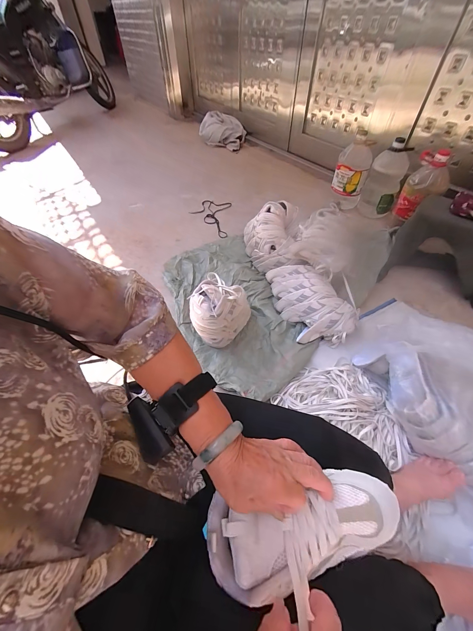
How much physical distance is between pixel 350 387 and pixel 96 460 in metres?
0.65

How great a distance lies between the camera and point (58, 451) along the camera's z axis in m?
0.17

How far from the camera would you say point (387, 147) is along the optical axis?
1.15 meters

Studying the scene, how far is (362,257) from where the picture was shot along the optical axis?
1074 mm

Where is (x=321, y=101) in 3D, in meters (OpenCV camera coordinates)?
(0.546, -1.374, 1.642)

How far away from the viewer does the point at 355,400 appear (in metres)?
0.65

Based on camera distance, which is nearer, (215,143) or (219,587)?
(219,587)

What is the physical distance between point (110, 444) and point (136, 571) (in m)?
0.12

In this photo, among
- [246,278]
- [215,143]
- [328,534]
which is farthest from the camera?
[215,143]

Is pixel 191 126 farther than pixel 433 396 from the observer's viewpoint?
Yes

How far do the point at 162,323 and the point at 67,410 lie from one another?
120mm

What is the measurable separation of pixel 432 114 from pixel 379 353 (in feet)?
3.94

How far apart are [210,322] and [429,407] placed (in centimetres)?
55.6

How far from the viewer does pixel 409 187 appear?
108.4 cm

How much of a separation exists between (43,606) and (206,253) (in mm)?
1066

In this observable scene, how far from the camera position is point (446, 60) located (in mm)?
1128

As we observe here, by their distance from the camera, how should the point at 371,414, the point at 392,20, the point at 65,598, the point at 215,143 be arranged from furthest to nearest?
1. the point at 215,143
2. the point at 392,20
3. the point at 371,414
4. the point at 65,598

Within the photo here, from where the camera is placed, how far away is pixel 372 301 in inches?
40.80

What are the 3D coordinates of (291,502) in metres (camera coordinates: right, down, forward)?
(0.056, 0.188, 0.257)

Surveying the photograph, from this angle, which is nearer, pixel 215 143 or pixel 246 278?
pixel 246 278

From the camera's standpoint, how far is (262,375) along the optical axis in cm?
78.8

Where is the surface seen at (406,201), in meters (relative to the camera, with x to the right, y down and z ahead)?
(0.746, -0.500, 1.119)

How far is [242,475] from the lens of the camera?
0.25m
